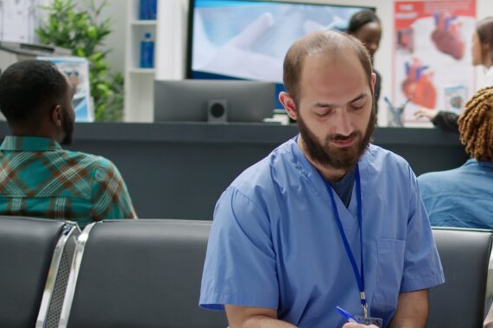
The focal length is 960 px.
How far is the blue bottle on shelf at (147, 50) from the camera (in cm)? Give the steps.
Endpoints: (147, 32), (146, 68)
Physical span ~ 30.3 cm
Span in pixels = sqrt((147 - 146)**2 + (68 - 32)**2) = 36 px
Depth = focal length * physical span / span in pixels = 960 * 30.3 / 36 = 808.0 cm
